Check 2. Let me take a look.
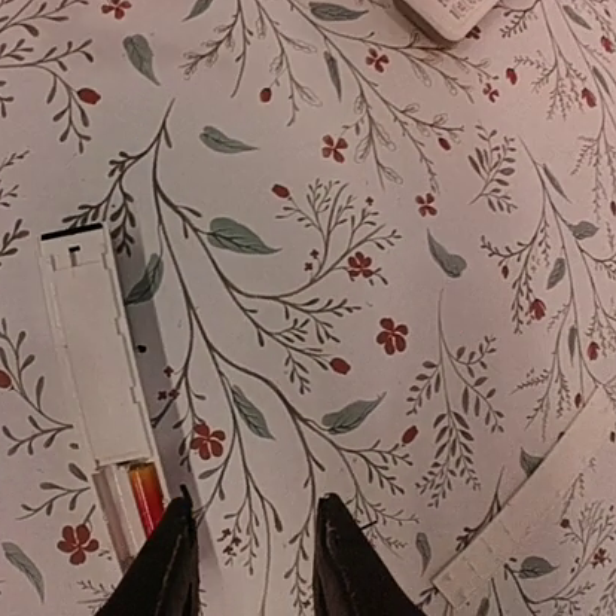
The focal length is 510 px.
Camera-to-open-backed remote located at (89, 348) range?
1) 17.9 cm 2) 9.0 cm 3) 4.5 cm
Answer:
1
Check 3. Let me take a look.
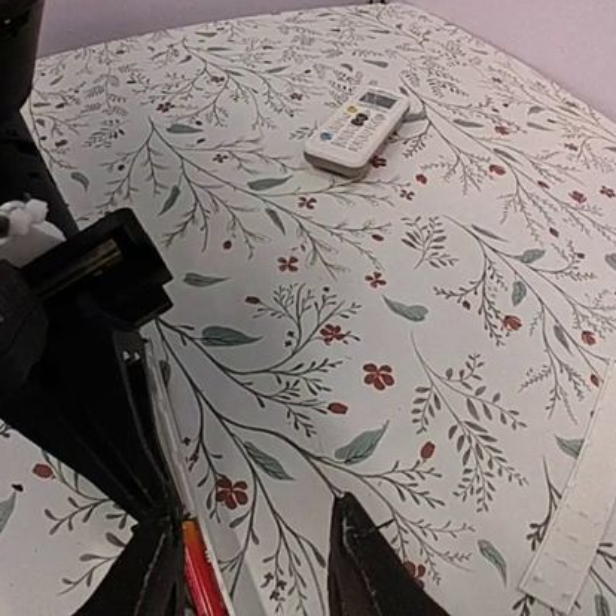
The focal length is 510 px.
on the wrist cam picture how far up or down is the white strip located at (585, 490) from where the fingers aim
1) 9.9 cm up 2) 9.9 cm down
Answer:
2
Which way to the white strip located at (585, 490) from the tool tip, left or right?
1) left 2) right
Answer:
2
